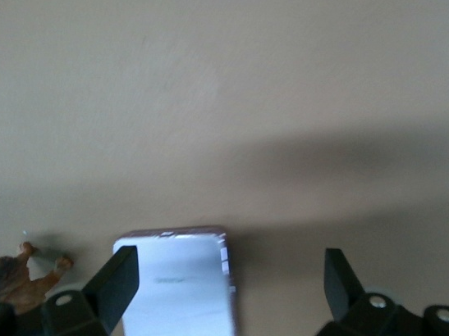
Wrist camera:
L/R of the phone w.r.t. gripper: left
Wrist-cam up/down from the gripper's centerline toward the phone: down
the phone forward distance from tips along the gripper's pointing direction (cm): 3.3
